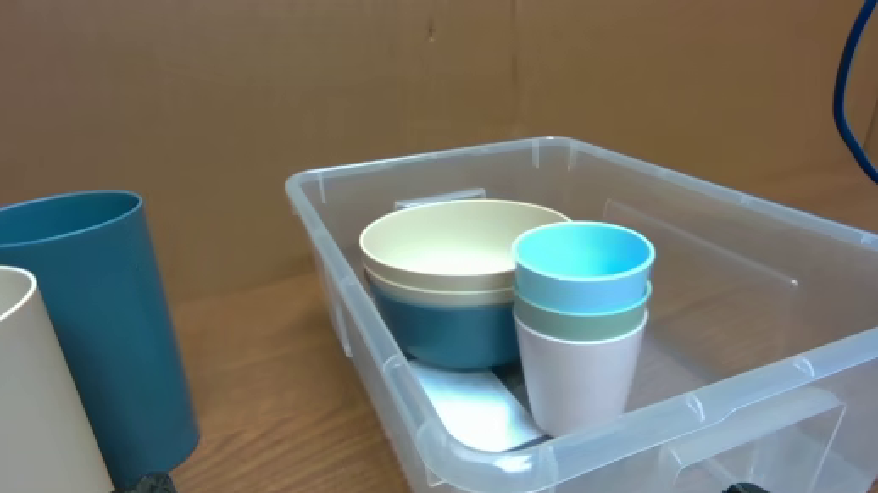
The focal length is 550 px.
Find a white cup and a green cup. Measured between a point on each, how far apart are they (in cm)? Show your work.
White cup: at (580, 371), depth ~ 30.6 cm
Green cup: at (573, 327), depth ~ 29.2 cm
Difference across the image ~ 2.6 cm
Depth difference = 30.6 - 29.2 = 1.4 cm
Straight-line distance = sqrt(difference across the image**2 + depth difference**2) = sqrt(2.6**2 + 1.4**2) = 3.0 cm
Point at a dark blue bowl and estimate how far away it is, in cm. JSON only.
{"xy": [456, 337], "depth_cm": 38.3}
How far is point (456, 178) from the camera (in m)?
0.514
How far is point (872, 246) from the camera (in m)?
0.290
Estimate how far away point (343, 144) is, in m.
0.576
